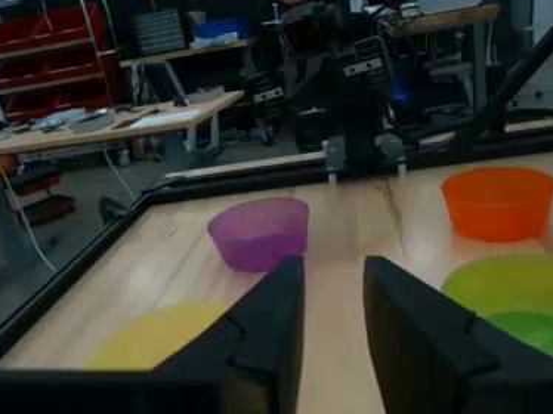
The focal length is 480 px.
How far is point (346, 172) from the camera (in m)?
0.77
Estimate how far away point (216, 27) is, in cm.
436.5
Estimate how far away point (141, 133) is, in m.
2.04
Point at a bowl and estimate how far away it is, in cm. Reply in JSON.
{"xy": [247, 232], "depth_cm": 57.6}
